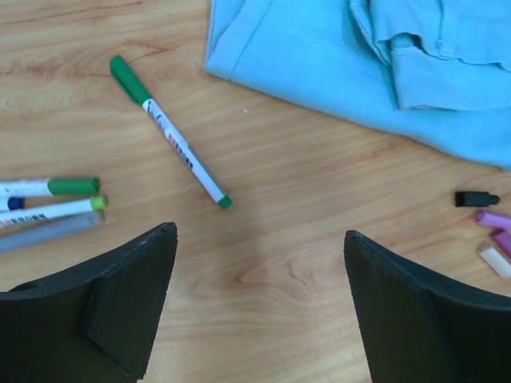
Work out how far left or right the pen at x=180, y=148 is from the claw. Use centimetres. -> Left 6.1 cm
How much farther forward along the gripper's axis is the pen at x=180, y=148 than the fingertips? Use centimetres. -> 9.2 cm
